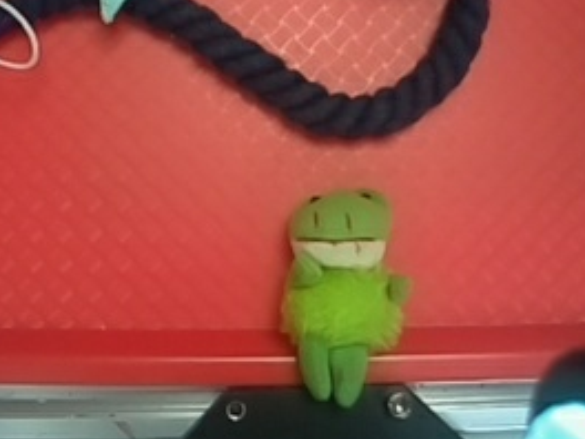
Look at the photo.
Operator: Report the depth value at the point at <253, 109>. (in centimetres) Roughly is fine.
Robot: 28
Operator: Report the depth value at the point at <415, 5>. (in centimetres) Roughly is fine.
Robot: 29
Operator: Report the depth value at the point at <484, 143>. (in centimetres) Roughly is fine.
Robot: 29
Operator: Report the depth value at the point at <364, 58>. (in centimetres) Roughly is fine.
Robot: 29
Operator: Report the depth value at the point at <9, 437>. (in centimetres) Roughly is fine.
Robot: 28
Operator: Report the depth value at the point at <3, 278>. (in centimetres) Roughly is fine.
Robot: 28
